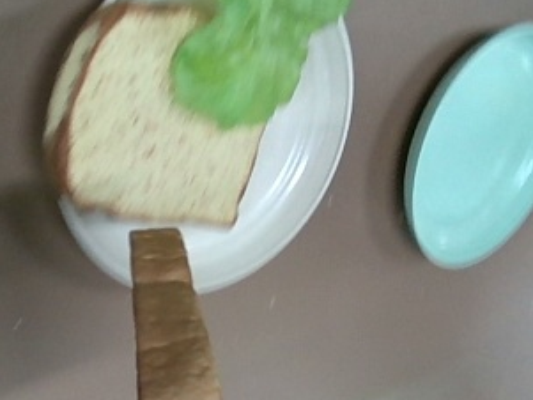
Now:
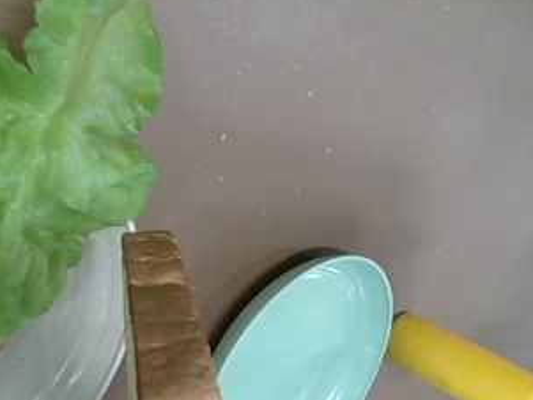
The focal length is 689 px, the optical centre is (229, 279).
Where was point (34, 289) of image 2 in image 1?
[281, 81]
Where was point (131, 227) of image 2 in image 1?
[341, 23]
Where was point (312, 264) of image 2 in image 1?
[490, 41]
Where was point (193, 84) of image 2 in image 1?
out of view
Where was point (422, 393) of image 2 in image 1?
out of view
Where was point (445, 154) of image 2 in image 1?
out of view
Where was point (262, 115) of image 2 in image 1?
out of view
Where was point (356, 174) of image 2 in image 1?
out of view
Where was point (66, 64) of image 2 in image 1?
out of view
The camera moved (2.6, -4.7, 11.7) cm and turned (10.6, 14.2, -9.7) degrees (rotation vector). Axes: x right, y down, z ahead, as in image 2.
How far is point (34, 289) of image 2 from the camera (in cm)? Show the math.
Same point in image 1: (281, 81)
Lens distortion: small
Corrected for the turn = (281, 81) rotated by (-10.6, -14.2, 9.7) degrees = (132, 209)
Disparity in x = 132 - 34 = 98 px
Pixels from centre = 132 - 229 = -97 px
Depth = (focal length × move right - pixels from centre × move ahead) / disparity = (689 × 2.6 - (-97) × 11.7) / 98 = (1791.4 - (-1134.9)) / 98 = 2926.3 / 98 = 29.9 cm
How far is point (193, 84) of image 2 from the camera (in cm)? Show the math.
Same point in image 1: out of view, so can't triangulate
Estimated depth ≈ 34.9 cm
